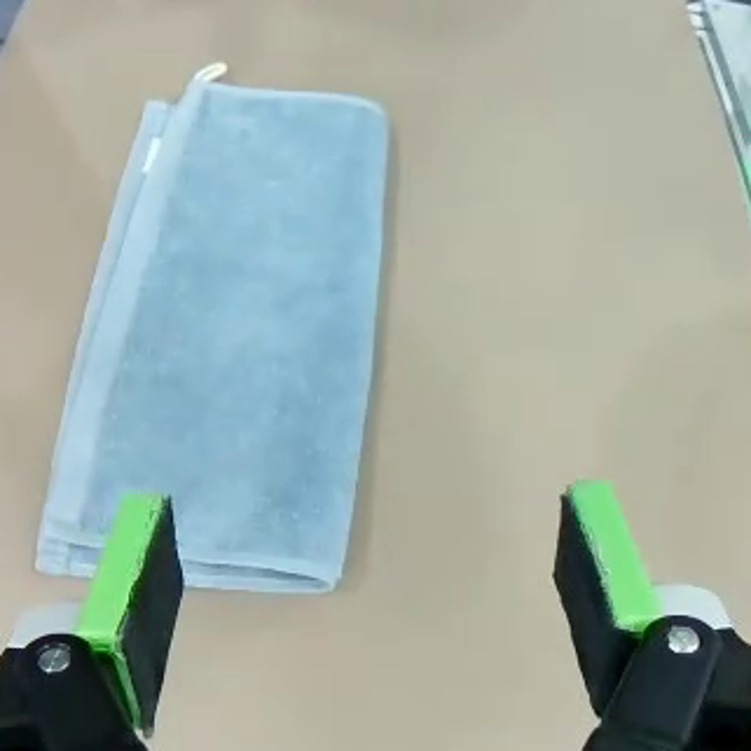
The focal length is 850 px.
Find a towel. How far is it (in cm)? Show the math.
Pixel: (225, 338)
Opposite edges: (86, 319), (373, 358)
Size in the image = √((373 − 86)² + (358 − 319)²) = 290 px
Real size ≈ 18.1 cm
Depth = focal length × real size ÷ size in the image = 850 × 18.1 ÷ 290 = 53.1 cm
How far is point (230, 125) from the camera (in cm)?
60.2
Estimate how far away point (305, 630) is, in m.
0.427
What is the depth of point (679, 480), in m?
0.489
